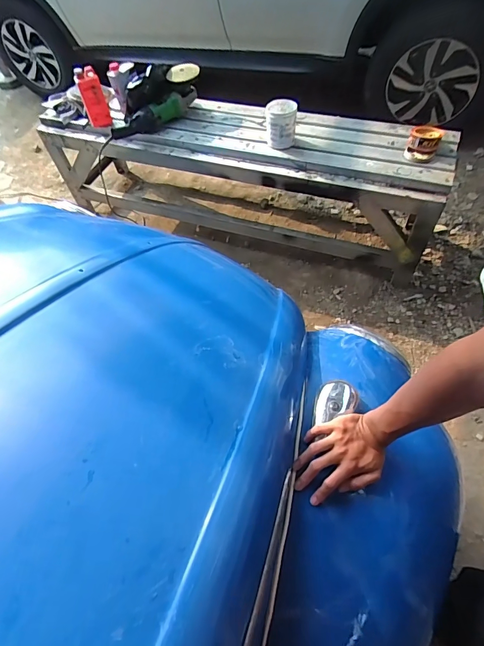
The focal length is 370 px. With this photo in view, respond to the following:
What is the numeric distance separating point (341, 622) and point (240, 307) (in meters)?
0.556

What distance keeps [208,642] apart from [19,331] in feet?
1.531

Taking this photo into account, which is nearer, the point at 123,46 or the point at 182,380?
the point at 182,380

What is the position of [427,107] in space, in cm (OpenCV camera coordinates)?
(87.5, -101.6, 176.4)

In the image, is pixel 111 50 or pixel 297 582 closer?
pixel 297 582

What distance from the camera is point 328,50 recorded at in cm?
172.4

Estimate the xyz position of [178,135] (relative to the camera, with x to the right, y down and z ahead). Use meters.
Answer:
(-0.255, -0.755, 1.503)

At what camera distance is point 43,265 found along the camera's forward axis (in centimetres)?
70.8

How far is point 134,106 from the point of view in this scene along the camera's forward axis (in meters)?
1.500

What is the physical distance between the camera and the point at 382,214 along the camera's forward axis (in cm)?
135.7

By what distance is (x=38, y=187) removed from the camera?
2214 mm

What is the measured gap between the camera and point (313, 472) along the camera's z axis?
562 mm

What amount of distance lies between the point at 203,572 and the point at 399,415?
312 mm

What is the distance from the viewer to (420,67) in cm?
163.8

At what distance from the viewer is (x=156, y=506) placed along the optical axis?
17.59 inches

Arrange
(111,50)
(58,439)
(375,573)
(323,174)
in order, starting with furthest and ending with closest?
(111,50), (323,174), (375,573), (58,439)

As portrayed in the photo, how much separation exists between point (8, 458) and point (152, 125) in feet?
4.685

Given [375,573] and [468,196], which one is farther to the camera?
[468,196]

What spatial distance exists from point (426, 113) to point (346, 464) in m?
1.862

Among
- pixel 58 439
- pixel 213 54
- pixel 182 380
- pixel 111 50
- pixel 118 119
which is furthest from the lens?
pixel 111 50

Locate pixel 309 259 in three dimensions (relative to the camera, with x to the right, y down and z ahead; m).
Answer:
(0.318, -0.302, 1.763)

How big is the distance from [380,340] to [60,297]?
66.5 cm

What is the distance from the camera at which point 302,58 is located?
183.8cm
